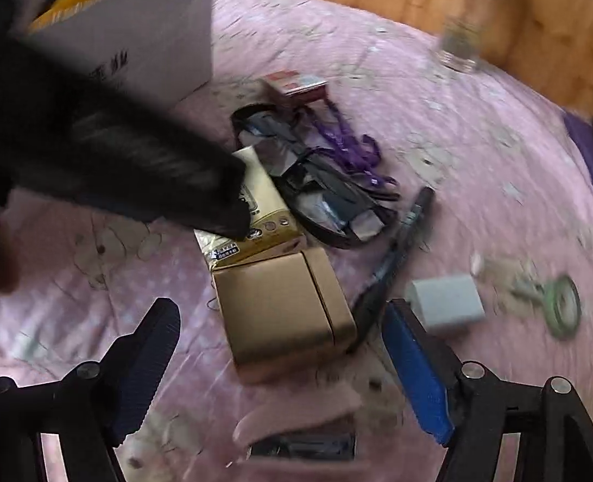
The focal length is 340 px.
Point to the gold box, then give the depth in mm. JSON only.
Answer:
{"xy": [286, 312], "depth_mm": 132}

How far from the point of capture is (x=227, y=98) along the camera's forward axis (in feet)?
0.92

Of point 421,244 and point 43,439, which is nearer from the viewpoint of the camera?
point 43,439

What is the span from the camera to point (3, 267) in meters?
0.16

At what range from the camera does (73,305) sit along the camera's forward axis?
6.31 inches

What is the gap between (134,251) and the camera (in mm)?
186

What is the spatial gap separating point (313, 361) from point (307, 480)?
6.2 cm

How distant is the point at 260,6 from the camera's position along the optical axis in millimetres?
437

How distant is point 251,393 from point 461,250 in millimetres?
164

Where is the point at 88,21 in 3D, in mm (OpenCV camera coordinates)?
(-122, -127, 136)

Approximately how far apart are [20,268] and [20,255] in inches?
0.44

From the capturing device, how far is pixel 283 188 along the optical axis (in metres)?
0.23

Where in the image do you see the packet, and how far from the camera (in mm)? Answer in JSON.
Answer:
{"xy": [267, 198], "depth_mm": 184}

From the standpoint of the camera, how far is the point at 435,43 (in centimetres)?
42.0

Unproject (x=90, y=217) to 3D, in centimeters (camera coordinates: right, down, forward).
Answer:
(-13.9, -1.3, 19.5)

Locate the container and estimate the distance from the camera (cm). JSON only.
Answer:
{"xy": [150, 35], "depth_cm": 18.8}

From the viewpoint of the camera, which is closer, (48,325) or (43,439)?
(43,439)

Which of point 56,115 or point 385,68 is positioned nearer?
point 56,115

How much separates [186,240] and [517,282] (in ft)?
0.74

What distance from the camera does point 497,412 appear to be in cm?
6.1
